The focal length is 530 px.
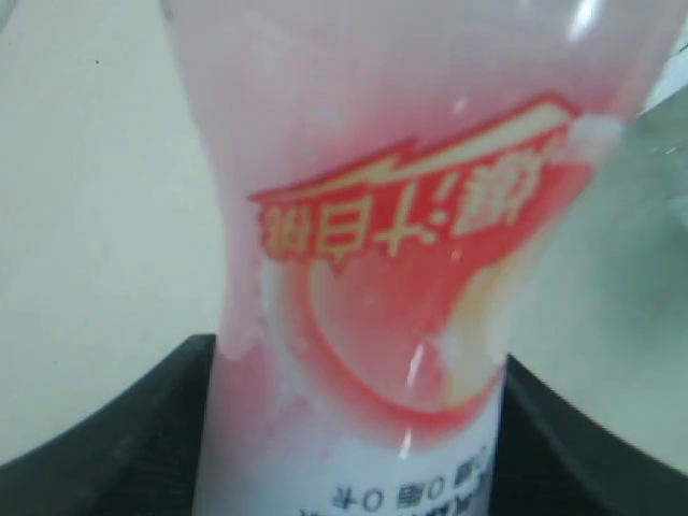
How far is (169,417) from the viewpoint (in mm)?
85

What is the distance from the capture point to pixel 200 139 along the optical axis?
0.329 meters

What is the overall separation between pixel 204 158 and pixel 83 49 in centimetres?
11.3

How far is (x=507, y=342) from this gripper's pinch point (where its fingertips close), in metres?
0.187

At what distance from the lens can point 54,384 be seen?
1.200ft

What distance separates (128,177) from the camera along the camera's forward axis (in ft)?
1.129

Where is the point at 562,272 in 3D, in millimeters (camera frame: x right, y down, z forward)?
(114, 20, 275)

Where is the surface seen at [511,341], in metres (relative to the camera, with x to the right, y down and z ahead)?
(0.090, 0.057, 0.283)

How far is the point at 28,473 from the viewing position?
0.065 m

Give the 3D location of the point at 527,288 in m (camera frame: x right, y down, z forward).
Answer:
(0.097, 0.029, 0.280)

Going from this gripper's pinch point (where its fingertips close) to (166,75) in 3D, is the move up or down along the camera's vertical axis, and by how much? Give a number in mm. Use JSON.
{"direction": "up", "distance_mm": 131}

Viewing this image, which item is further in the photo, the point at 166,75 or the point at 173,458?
the point at 166,75

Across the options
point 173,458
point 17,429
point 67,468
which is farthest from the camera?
point 17,429

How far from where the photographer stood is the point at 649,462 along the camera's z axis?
7.3cm

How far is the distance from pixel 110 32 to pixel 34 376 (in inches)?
9.37

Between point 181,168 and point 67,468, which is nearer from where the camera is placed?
point 67,468

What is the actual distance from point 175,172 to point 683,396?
1.007ft

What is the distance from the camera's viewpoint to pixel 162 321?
342mm

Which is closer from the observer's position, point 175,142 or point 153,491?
point 153,491

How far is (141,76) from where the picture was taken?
13.31 inches

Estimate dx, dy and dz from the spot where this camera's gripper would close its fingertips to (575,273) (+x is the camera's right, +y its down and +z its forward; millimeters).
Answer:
(118, -11, 154)

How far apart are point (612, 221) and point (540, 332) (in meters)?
0.067

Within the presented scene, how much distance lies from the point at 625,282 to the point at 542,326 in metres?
0.046

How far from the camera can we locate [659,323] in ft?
0.868

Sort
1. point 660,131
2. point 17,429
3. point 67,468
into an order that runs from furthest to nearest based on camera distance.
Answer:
point 17,429
point 660,131
point 67,468

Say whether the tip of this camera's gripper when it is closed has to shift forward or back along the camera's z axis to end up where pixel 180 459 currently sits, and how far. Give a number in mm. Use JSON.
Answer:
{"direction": "back", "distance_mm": 28}

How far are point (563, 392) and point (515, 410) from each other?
216 millimetres
